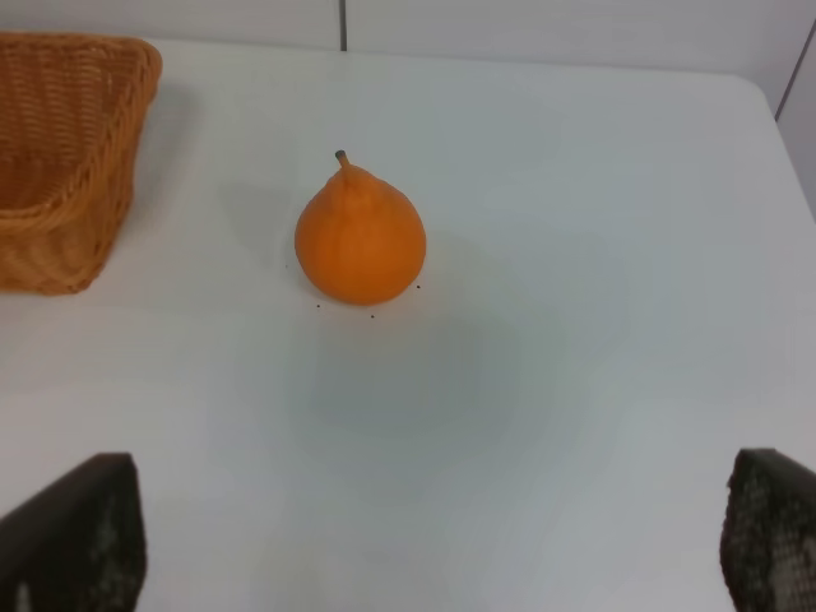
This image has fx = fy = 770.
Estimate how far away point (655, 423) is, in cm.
44.5
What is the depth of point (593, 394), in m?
0.46
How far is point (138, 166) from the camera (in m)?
0.58
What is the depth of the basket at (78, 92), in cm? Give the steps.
Actual span ≈ 17.8 cm
Opposite edges: (80, 35), (80, 290)
Apparent span = 290 - 35 = 255 px
Distance from the camera = focal length · actual span / apparent span = 770 · 17.8 / 255 = 53.7 cm
